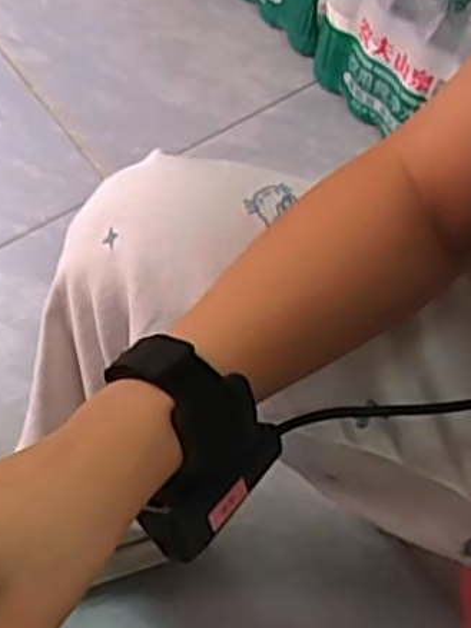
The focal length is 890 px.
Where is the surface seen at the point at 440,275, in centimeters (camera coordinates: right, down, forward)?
(9.2, -1.7, 40.4)

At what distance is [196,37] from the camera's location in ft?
3.868

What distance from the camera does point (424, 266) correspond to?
0.397 m

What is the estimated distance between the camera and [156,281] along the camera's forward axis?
0.428m

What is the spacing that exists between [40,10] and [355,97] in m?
0.443

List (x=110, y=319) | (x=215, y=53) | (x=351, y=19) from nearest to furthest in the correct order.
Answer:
(x=110, y=319) < (x=351, y=19) < (x=215, y=53)

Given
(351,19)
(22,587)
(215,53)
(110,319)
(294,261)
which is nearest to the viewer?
(22,587)

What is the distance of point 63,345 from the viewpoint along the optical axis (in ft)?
1.777

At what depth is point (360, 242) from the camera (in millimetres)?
385

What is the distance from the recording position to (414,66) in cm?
97.9

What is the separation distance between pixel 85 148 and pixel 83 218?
2.062ft

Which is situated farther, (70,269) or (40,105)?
(40,105)

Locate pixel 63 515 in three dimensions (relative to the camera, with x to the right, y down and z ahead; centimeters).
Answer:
(-6.2, 7.2, 31.7)

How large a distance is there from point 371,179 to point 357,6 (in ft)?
2.212

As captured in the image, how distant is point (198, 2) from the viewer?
1206 mm

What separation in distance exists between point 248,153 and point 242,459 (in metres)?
0.741

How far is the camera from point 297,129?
1.095 meters

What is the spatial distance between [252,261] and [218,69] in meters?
0.812

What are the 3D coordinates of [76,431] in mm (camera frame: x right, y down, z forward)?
(-61, 45, 340)

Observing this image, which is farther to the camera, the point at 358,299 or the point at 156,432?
the point at 358,299

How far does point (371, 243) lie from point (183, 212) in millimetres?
99

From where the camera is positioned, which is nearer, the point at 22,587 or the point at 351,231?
the point at 22,587

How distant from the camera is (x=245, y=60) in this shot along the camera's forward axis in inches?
45.62
